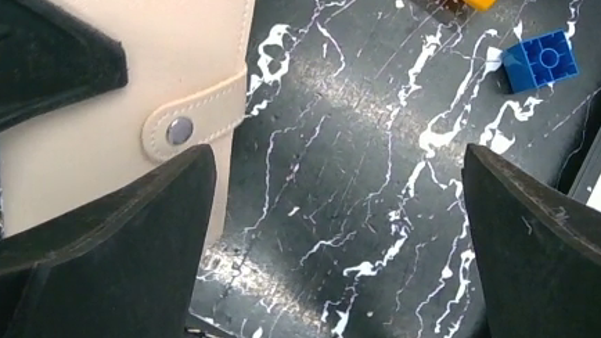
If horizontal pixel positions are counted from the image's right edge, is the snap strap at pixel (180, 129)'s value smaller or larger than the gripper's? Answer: Larger
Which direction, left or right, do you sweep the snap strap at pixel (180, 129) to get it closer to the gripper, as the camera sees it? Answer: Right
